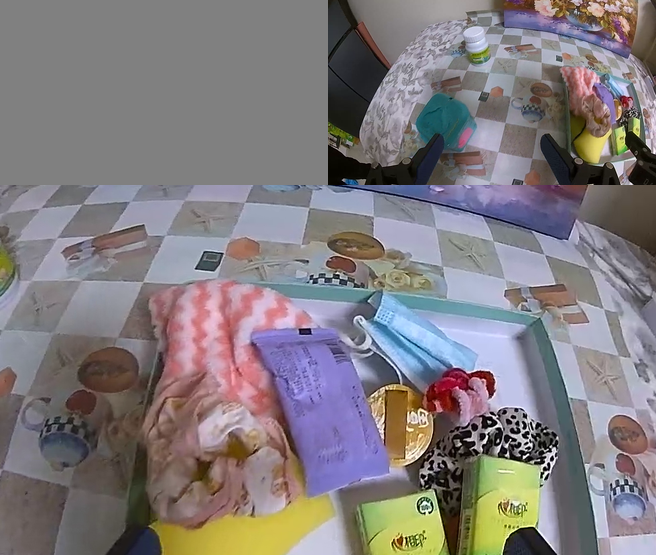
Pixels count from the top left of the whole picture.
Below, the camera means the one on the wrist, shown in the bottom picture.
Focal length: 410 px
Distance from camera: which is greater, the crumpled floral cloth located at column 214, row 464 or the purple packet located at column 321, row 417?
I think the purple packet.

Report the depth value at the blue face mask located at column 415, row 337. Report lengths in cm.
Close to 28.3 centimetres.

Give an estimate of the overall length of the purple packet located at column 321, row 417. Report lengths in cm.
About 10.2 centimetres, I think.

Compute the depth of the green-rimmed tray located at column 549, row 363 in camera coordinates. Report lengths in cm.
It's roughly 29.8 centimetres from the lens.

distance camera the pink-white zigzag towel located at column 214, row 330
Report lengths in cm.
Its depth is about 24.8 centimetres.

